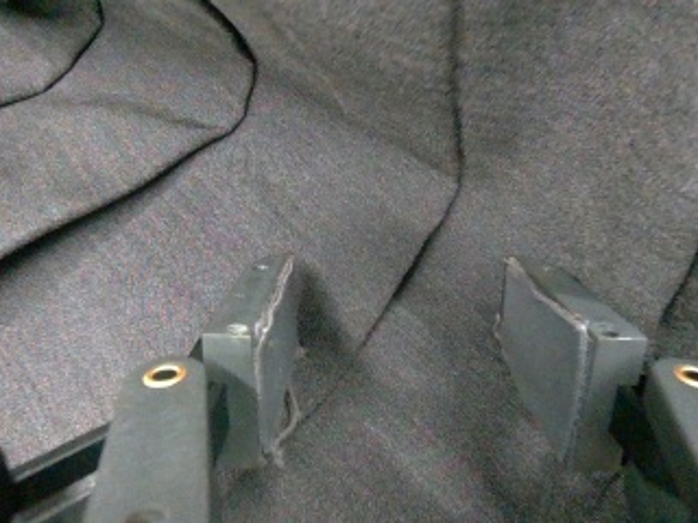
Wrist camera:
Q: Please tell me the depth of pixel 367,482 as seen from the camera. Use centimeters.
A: 10 centimeters
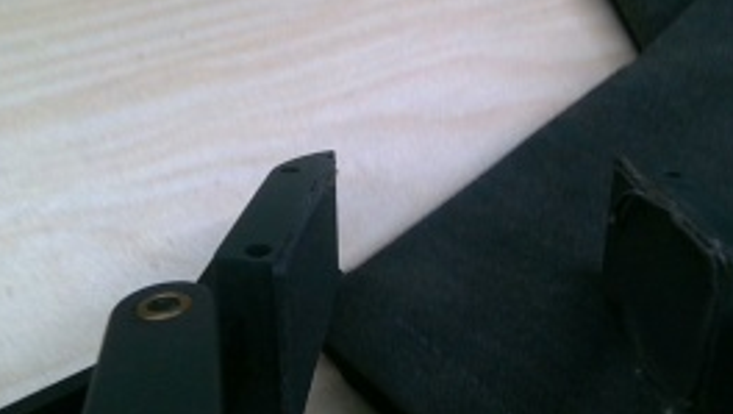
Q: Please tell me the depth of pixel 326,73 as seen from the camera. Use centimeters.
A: 15 centimeters
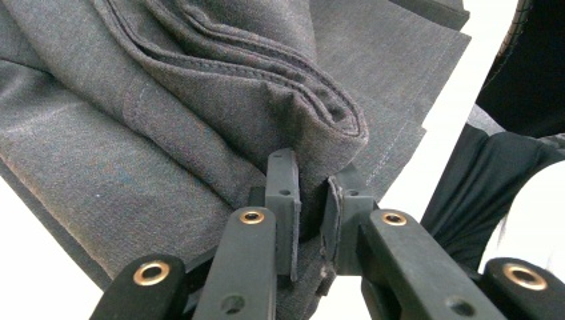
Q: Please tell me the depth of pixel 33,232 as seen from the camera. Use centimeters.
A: 10 centimeters
